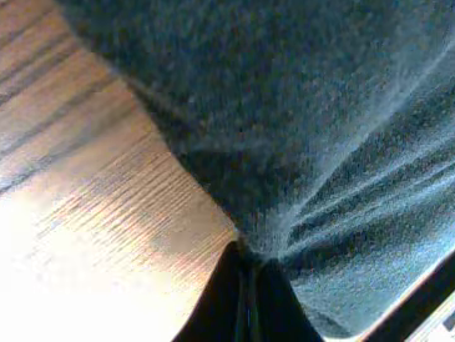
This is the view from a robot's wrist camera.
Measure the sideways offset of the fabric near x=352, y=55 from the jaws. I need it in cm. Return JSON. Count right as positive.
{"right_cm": 2.3}
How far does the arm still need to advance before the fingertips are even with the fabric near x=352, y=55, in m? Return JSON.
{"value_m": 0.017}
